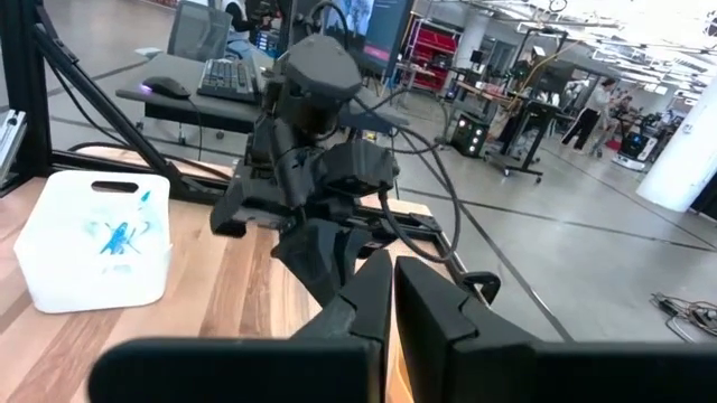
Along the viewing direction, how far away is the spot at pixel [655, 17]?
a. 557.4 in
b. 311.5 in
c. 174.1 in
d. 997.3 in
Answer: c
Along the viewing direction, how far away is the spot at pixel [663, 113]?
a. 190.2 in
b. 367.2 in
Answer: a
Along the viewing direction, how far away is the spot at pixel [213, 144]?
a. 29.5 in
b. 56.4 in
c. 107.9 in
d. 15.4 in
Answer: c
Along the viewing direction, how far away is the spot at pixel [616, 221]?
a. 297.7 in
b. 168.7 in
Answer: b
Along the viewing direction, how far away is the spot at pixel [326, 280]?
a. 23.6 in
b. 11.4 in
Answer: b
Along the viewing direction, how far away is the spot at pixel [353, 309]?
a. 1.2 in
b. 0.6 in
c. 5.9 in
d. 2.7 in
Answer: d
